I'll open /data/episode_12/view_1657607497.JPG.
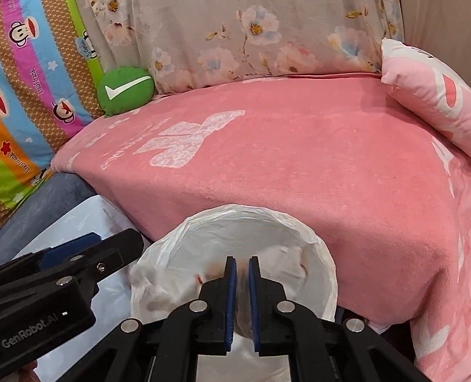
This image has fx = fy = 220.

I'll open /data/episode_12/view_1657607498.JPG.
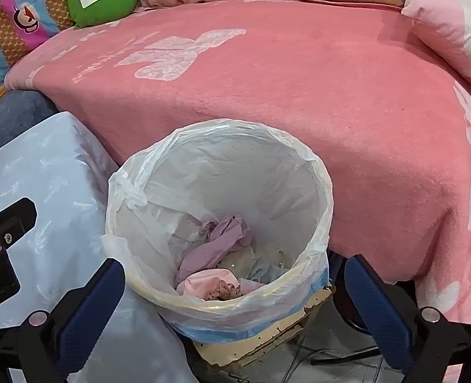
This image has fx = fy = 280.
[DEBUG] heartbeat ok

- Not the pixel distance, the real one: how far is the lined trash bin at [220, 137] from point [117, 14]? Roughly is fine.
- 1098 millimetres.
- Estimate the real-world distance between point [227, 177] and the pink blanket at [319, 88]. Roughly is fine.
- 188 millimetres.
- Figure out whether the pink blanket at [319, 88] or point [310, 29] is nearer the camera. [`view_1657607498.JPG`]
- The pink blanket at [319, 88].
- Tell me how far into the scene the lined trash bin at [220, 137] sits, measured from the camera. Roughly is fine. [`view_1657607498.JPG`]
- 368 millimetres.
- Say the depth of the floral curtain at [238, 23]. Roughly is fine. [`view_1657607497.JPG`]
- 698 millimetres.
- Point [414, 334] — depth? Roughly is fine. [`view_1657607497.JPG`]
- 216 millimetres.
